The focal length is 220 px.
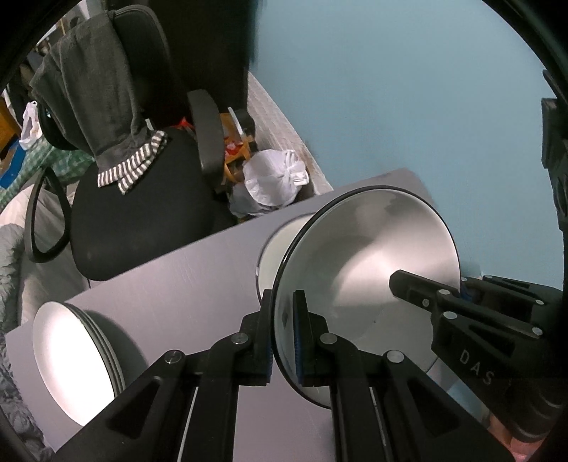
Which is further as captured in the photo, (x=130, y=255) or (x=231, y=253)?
(x=130, y=255)

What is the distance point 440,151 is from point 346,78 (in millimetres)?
249

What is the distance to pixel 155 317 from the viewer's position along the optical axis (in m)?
0.21

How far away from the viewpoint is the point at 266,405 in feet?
0.66

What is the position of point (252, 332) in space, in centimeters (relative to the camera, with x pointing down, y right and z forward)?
(3.9, -1.3, 8.5)

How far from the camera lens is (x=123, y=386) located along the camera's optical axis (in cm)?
15.3

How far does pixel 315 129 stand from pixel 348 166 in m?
0.16

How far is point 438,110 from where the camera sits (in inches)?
8.53

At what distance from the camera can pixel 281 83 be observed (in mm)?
580

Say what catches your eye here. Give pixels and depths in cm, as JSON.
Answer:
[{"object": "grey table", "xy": [185, 284], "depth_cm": 22.8}, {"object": "white bowl", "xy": [369, 269], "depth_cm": 14.1}]

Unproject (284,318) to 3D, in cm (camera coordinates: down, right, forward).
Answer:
(4.0, 0.1, 10.6)

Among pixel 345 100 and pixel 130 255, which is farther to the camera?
pixel 130 255

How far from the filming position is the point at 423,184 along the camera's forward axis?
313 millimetres

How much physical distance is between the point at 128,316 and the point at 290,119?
698 millimetres

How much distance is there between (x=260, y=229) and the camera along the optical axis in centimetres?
25.8

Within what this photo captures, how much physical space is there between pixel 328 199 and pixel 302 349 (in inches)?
9.14

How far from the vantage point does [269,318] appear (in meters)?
0.09

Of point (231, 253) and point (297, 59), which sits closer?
point (231, 253)
